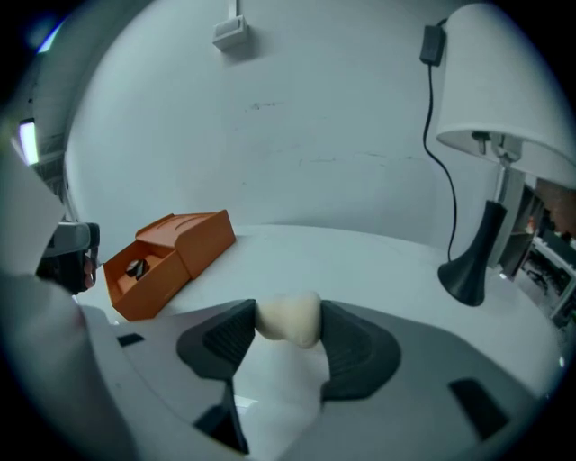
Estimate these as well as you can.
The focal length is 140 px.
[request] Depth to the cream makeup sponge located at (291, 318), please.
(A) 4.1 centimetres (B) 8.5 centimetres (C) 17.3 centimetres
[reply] B
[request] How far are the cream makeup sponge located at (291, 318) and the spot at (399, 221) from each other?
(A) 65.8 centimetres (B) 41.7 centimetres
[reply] B
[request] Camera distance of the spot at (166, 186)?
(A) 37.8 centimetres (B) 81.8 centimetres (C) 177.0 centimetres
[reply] A
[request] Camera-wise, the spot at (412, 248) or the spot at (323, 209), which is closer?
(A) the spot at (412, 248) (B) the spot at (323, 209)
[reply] A
